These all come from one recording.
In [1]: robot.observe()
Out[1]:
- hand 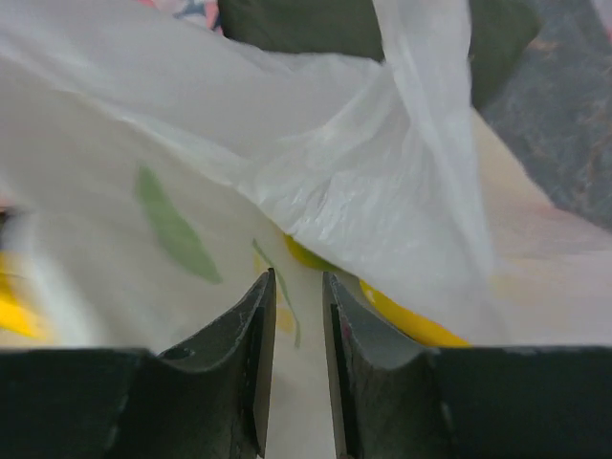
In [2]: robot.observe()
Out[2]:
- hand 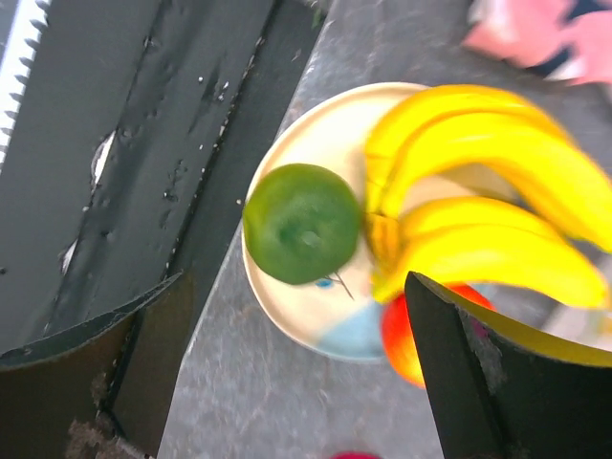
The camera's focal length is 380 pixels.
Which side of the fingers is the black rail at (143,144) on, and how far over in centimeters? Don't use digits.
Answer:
Ten centimetres left.
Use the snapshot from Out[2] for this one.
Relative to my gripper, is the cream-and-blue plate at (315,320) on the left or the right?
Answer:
Right.
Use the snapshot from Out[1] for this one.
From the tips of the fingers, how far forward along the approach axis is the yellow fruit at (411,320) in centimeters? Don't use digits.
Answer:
Four centimetres.
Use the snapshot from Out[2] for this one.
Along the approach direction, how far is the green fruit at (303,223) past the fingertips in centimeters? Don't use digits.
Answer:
Six centimetres.
